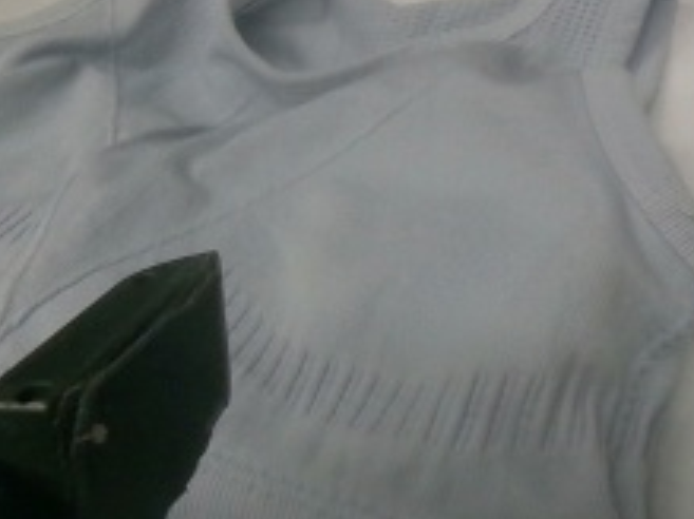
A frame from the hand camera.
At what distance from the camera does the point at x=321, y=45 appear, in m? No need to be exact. 0.29 m.
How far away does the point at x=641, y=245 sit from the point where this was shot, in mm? 182 mm.
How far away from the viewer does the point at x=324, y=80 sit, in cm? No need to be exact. 25 cm.
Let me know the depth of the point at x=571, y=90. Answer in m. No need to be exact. 0.22 m.
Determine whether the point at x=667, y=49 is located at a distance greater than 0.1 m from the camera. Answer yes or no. Yes.
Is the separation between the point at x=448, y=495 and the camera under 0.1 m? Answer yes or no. No.
